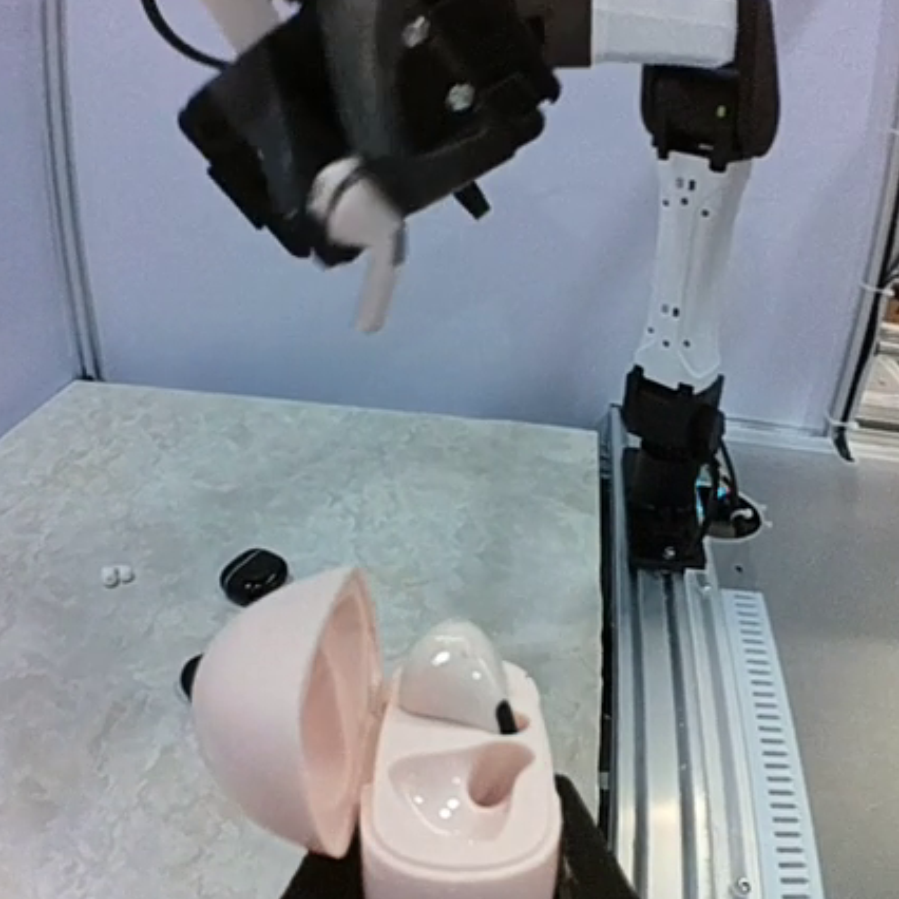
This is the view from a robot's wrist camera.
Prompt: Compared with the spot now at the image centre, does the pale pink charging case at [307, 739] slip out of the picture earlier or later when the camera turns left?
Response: later

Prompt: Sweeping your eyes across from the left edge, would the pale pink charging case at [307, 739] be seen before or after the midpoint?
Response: before

